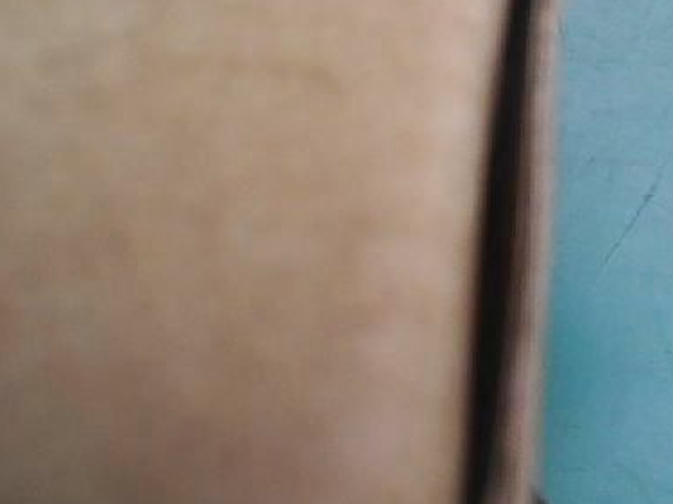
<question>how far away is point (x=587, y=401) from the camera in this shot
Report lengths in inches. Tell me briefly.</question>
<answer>9.6 in or so.</answer>
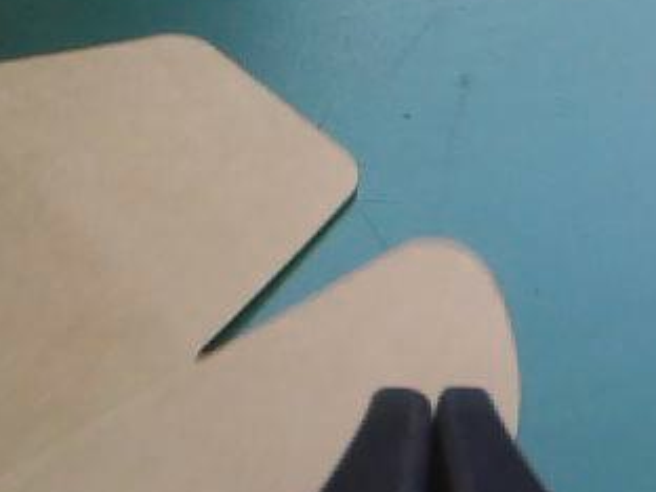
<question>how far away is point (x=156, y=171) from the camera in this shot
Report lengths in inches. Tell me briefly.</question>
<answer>15.1 in or so.</answer>
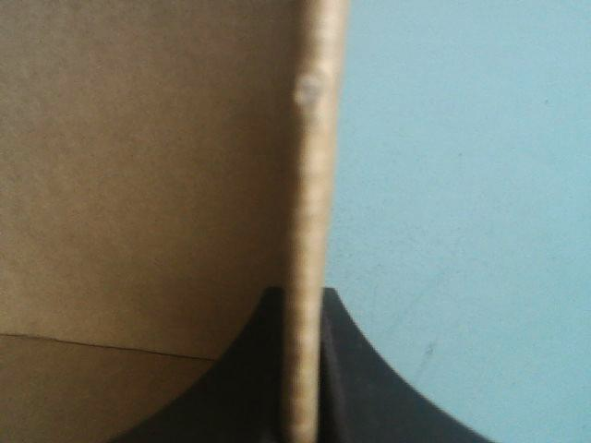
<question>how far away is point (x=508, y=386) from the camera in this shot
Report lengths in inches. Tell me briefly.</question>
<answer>13.2 in or so.</answer>
